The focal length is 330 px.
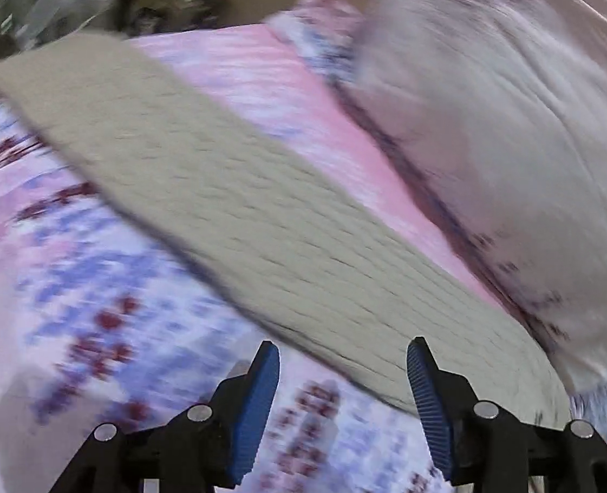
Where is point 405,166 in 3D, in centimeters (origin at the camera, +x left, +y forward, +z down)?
(-9.2, 29.0, -7.5)

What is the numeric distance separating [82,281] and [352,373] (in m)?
0.14

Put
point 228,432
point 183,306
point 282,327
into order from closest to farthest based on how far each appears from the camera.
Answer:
1. point 228,432
2. point 183,306
3. point 282,327

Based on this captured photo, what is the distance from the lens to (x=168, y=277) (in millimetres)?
133

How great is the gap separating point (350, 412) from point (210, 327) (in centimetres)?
8.3

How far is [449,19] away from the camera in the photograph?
0.22 metres

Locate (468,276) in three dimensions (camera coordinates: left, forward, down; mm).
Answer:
(-155, 288, 28)

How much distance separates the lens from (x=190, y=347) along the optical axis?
0.13 meters

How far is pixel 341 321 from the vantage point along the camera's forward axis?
0.17 m

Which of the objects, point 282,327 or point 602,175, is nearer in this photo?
point 282,327

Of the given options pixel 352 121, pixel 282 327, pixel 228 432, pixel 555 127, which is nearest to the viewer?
pixel 228 432

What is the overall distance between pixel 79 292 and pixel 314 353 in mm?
111

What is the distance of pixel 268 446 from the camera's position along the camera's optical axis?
0.408 ft

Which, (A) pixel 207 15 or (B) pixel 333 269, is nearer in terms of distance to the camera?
(B) pixel 333 269

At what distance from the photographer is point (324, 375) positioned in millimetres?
157

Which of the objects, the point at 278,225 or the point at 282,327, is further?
the point at 278,225

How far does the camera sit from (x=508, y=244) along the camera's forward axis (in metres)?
0.26

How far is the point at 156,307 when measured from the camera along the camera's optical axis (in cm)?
12.4

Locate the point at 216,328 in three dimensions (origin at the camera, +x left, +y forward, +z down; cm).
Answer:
(3.8, 13.6, 3.4)

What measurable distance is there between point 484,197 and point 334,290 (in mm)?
162

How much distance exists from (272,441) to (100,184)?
0.442 ft

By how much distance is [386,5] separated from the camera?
0.25 m

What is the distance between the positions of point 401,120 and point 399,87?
2.8cm
